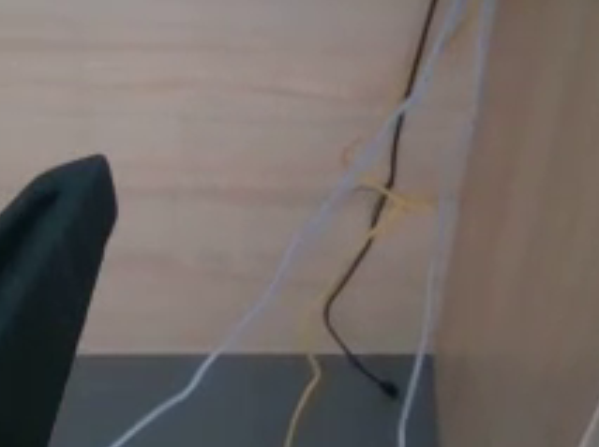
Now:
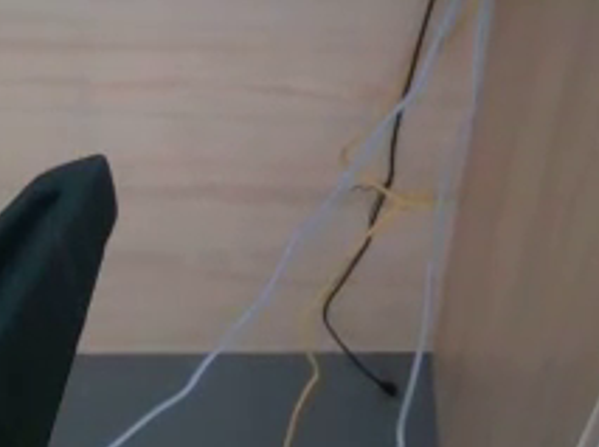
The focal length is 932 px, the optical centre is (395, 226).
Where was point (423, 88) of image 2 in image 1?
[425, 89]
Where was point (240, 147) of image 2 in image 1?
[242, 148]
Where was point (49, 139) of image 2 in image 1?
[50, 140]
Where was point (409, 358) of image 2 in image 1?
[410, 360]
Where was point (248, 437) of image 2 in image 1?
[249, 438]
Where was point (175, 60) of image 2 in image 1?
[178, 61]
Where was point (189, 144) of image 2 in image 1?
[191, 145]
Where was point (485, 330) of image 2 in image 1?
[486, 331]
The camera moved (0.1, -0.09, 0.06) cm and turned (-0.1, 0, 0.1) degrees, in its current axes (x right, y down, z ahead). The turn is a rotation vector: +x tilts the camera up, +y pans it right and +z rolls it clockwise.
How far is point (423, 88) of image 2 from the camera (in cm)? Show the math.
In image 1: (425, 89)
Lens distortion: small
With the camera's turn undone = (425, 89) rotated by (0.1, 0, -0.1) degrees = (425, 87)
Shift in x = 425 - 423 = 2 px, too small to triangulate
Depth by eye ≈ 91.0 cm
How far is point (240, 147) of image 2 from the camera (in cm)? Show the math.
In image 1: (242, 148)
Lens distortion: small
With the camera's turn undone = (242, 148) rotated by (0.1, 0, -0.1) degrees = (242, 147)
Shift in x = 242 - 240 = 2 px, too small to triangulate
Depth by eye ≈ 97.3 cm
